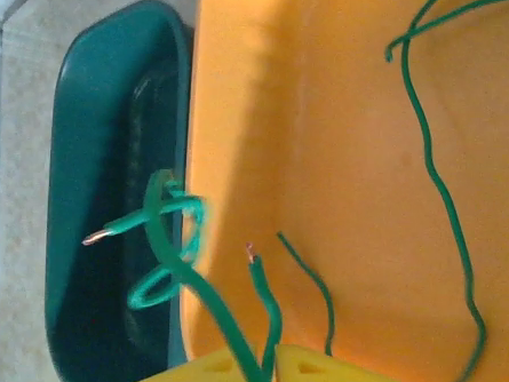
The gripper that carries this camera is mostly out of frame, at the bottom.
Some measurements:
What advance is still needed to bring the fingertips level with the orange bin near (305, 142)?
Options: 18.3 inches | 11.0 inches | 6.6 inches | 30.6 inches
6.6 inches
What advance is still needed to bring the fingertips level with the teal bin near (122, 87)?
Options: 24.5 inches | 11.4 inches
11.4 inches
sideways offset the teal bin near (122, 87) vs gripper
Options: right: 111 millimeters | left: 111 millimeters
left: 111 millimeters
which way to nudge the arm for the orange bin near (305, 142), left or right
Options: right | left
right
